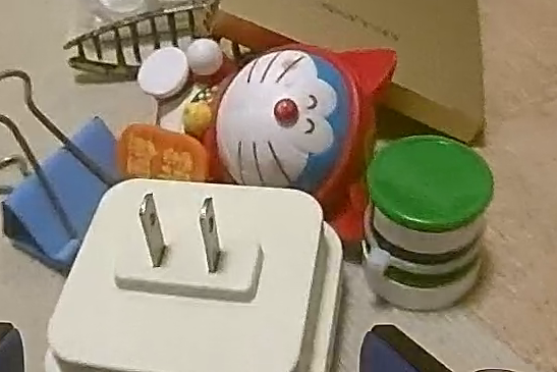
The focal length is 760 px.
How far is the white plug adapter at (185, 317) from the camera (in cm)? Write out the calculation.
Real span ≈ 6.2 cm
Endpoints: (56, 304), (338, 334)
Span in the image = sqrt((338 - 56)^2 + (334 - 304)^2) = 284 px
Depth = focal length * real span / span in the image = 760 * 6.2 / 284 = 16.6 cm
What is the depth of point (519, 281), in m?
0.181
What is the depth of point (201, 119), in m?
0.203
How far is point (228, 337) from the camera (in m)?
0.152
